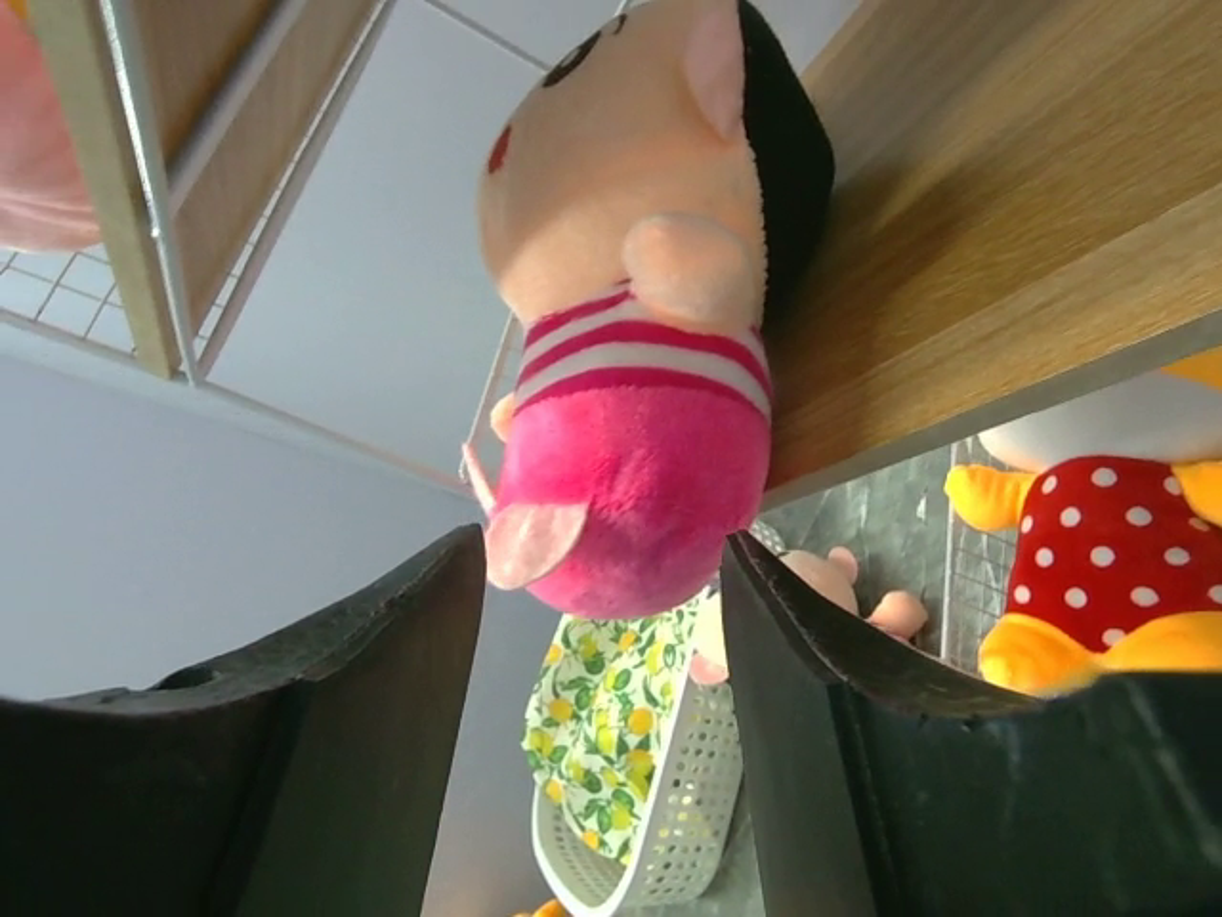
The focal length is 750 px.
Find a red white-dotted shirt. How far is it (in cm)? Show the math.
Location: (1117, 554)
Opposite edges: (1115, 457), (1115, 642)
Apparent size = 642 - 457 = 185 px
Actual size: about 7.3 cm
Depth = focal length * actual size / apparent size = 750 * 7.3 / 185 = 29.6 cm
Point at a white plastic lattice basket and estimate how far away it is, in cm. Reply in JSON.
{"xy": [694, 791], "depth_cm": 54.2}
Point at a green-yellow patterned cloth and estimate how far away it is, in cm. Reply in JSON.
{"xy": [613, 677], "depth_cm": 63.3}
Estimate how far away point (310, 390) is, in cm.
78.1
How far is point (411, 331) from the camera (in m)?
0.664
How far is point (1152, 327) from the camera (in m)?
0.112
